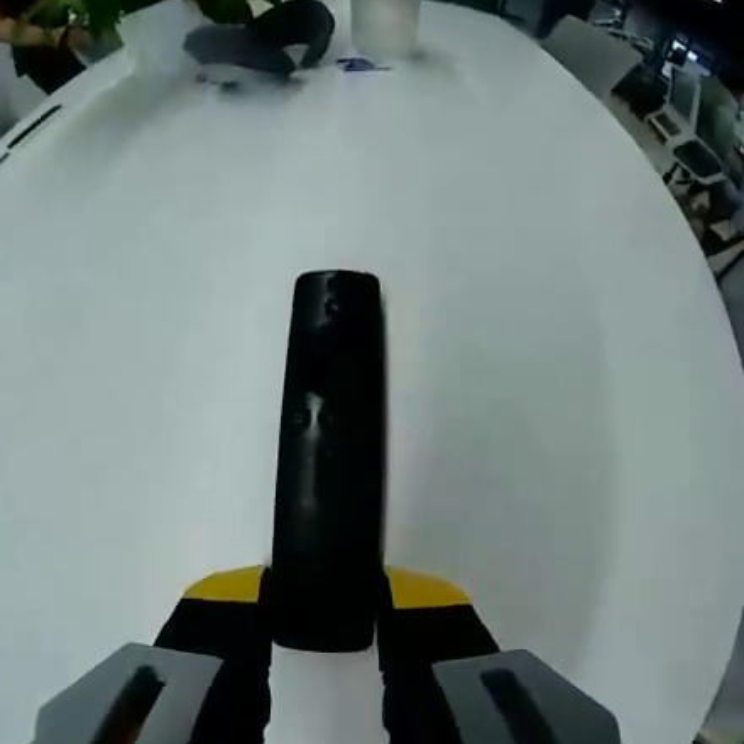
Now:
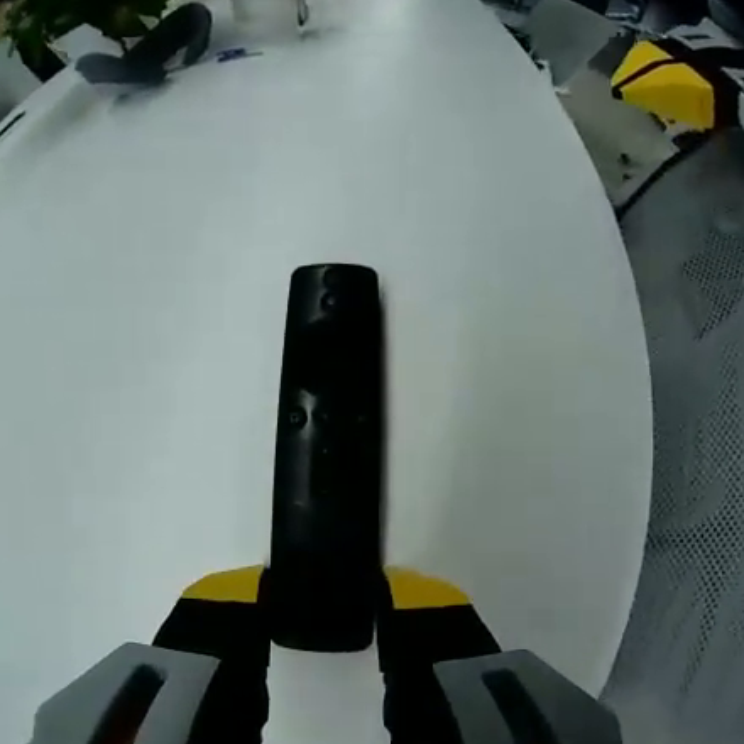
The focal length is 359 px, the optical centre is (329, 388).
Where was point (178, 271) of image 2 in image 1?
[483, 333]
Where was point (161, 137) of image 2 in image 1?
[345, 153]
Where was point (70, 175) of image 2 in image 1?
[209, 176]
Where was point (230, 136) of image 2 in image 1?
[442, 173]
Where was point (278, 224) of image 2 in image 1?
[551, 292]
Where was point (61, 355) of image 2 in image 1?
hidden
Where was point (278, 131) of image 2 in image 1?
[489, 179]
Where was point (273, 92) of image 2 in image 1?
[446, 126]
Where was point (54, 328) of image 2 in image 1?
hidden
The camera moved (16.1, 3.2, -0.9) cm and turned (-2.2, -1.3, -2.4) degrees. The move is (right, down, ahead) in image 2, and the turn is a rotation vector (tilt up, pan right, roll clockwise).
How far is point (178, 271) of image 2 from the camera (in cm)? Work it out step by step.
Match in image 1: (483, 333)
Lens distortion: too large to triangulate
Estimated depth ≈ 17.0 cm
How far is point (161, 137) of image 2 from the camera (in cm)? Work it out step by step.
Match in image 1: (345, 153)
Lens distortion: too large to triangulate
Estimated depth ≈ 21.6 cm
